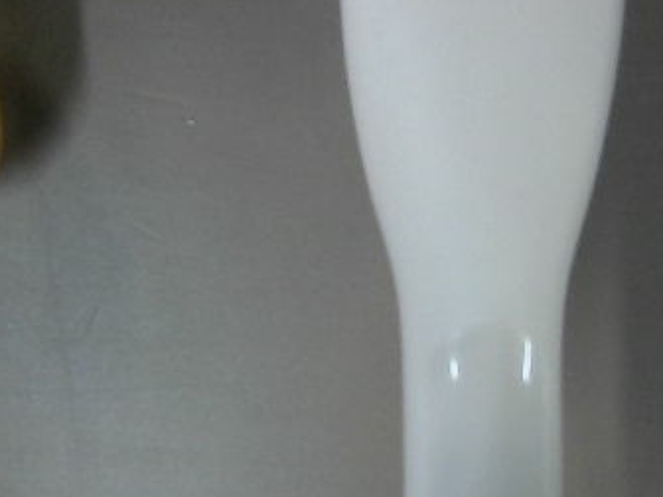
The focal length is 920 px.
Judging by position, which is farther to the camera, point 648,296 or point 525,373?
point 648,296

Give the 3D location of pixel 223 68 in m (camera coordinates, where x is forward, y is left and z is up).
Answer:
(0.207, 0.023, 0.039)

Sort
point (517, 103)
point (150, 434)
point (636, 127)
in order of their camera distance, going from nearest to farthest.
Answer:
point (517, 103) → point (636, 127) → point (150, 434)

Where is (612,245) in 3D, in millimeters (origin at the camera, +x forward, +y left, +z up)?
(210, -65, 1)

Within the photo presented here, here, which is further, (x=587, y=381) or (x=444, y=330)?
(x=587, y=381)

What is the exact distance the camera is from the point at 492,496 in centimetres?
11.9

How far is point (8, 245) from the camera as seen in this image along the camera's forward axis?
223 mm

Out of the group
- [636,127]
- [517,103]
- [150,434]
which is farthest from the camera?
[150,434]

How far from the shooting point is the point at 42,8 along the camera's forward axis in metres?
0.21

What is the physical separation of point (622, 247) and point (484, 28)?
11.2 centimetres

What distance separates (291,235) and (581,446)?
89 millimetres

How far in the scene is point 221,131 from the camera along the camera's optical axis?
21.1cm

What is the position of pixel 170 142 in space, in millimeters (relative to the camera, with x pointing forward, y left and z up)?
(213, 36, 24)

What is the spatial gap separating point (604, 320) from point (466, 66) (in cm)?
11.9

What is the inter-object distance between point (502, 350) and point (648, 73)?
106 mm

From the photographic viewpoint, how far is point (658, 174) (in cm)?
20.4

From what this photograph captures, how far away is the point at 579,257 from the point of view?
8.31 inches

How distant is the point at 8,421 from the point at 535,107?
17.2cm

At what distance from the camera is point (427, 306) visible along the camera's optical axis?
0.401ft

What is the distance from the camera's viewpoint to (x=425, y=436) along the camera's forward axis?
124 mm

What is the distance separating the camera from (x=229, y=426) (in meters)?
0.23

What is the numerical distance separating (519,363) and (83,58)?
13.3cm
